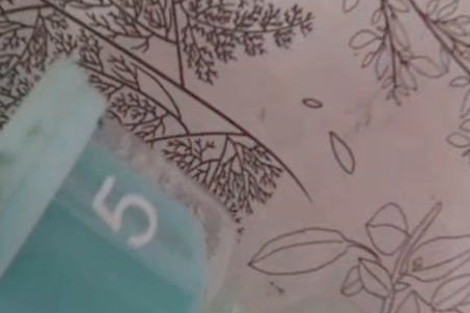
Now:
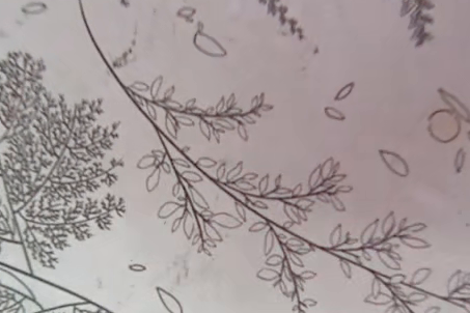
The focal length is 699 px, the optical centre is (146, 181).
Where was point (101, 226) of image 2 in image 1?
[278, 43]
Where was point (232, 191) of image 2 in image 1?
[441, 33]
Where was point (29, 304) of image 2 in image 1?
[172, 123]
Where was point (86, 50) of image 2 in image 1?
out of view
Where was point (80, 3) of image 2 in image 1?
out of view
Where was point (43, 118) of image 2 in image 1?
out of view
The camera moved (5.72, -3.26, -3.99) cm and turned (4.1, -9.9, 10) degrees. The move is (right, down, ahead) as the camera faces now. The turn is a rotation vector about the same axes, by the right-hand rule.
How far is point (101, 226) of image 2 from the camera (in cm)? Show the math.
In image 1: (278, 43)
Lens distortion: small, but non-square pixels can throw off triangulation
Depth by eye ~ 17.4 cm
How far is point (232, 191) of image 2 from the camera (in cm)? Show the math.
In image 1: (441, 33)
Lens distortion: small, but non-square pixels can throw off triangulation
Depth by eye ~ 17.2 cm
